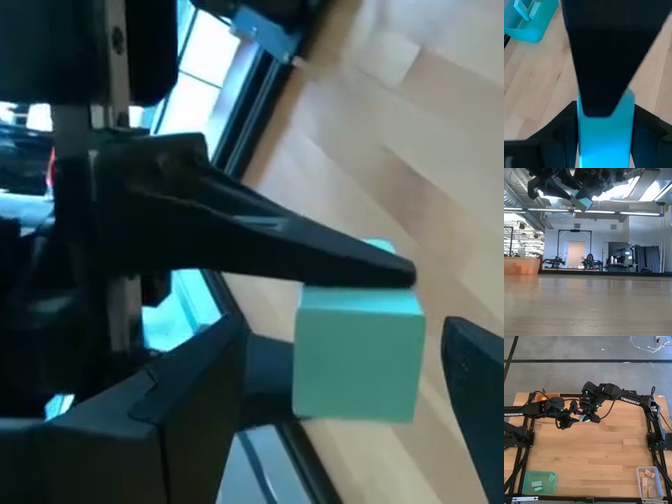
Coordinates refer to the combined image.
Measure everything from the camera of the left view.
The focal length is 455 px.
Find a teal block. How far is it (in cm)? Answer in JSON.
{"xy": [357, 354], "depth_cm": 10.4}
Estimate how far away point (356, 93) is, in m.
0.504
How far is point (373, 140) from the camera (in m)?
0.474
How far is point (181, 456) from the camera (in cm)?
6.5
